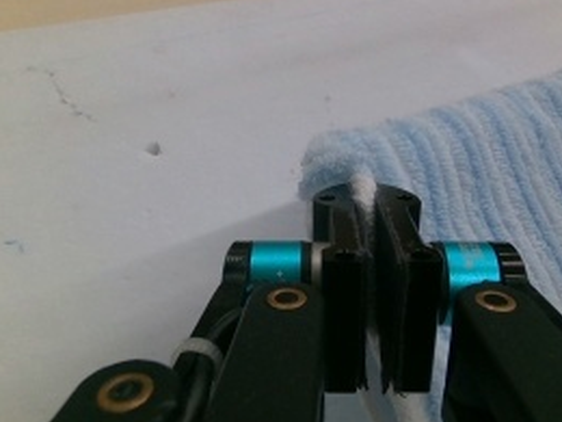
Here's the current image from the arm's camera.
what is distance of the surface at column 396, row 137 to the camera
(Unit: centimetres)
15.7 centimetres

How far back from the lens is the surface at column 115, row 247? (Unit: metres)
0.160 metres

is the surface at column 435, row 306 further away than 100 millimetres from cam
no

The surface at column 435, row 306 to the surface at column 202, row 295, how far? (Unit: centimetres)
9.2 centimetres

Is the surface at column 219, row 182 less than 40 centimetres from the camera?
yes

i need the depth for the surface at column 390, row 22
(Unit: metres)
0.276 metres

